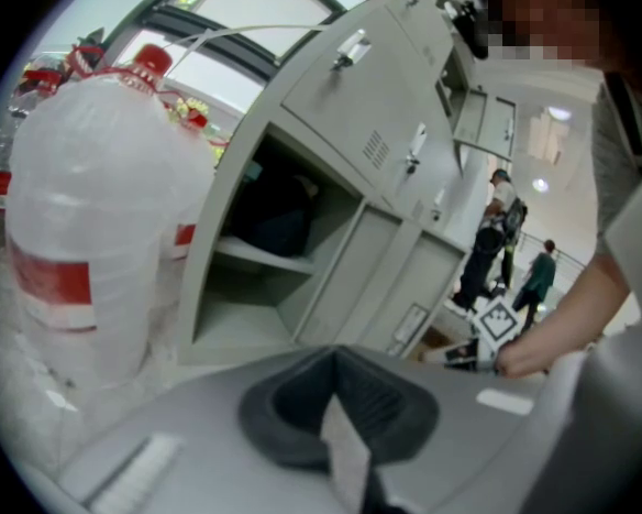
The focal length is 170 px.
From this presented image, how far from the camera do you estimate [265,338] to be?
0.395m

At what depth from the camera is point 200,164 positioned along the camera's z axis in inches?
13.57

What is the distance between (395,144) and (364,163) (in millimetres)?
117

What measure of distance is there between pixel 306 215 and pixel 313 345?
32.5cm

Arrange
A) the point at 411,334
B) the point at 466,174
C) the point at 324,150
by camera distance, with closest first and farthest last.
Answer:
the point at 324,150 → the point at 411,334 → the point at 466,174

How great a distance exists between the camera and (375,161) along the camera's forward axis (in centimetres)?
32.7

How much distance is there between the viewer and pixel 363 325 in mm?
336

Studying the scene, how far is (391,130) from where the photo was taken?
31.3 cm

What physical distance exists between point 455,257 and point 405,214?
23.6 centimetres

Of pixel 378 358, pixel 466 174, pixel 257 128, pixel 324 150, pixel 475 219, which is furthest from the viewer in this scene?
pixel 475 219

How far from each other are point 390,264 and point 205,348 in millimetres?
423

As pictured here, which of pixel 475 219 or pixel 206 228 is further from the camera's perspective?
pixel 475 219

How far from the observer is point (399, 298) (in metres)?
0.325

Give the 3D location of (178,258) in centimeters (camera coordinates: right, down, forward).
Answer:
(-37.3, -0.1, 36.4)

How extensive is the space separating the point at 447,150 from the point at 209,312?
0.953 m

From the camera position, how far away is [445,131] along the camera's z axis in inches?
16.83

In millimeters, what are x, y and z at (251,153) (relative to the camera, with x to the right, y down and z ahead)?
(-101, -149, 210)

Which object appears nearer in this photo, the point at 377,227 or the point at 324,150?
the point at 324,150

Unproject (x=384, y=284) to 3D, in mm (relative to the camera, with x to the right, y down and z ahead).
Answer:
(130, 57, 324)

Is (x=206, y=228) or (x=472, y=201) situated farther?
(x=472, y=201)

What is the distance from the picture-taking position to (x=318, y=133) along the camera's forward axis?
0.799 ft

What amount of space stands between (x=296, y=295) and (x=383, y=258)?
27.4 cm

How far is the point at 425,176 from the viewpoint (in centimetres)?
45.6
